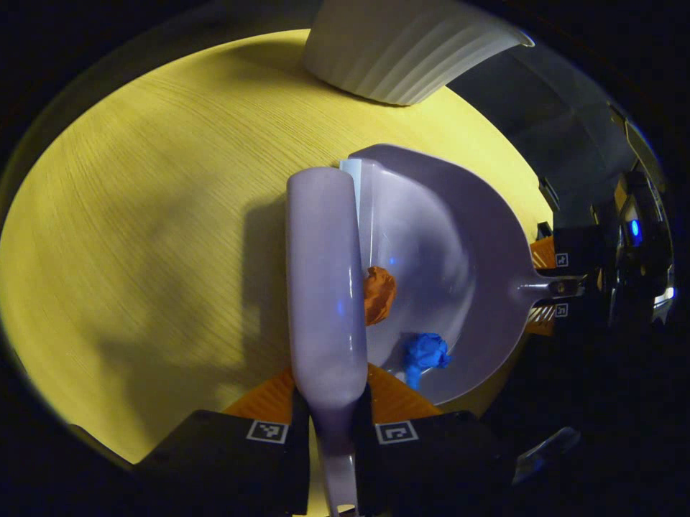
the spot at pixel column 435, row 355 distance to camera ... 15.3 centimeters
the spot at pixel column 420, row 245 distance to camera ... 18.4 centimeters
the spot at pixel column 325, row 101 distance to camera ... 17.5 centimeters
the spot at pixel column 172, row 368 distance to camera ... 10.7 centimeters
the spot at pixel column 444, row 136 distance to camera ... 23.4 centimeters
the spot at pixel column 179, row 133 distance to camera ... 12.2 centimeters
